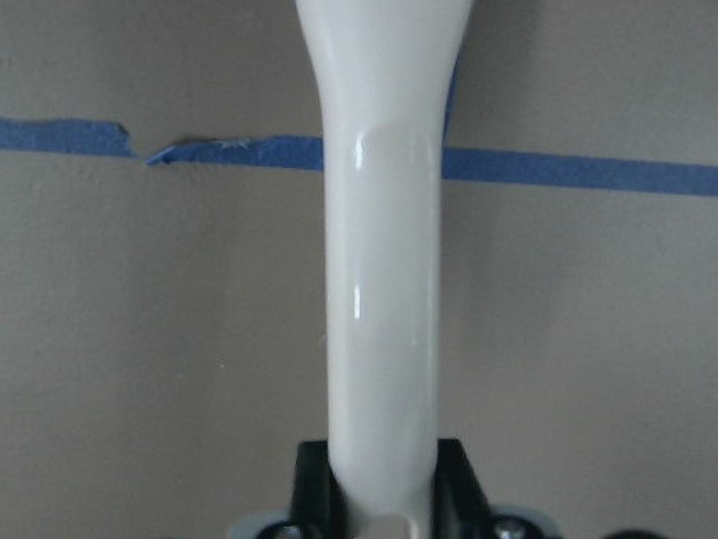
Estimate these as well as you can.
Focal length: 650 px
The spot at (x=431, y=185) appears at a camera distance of 122 mm.
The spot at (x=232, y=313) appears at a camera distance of 206 mm.
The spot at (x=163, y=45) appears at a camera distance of 163 mm.
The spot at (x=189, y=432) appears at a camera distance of 228 mm.
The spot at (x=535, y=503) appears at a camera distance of 268 mm.
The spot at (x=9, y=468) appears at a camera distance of 226 mm.
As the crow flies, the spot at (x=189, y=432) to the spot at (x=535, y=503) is 142 mm.
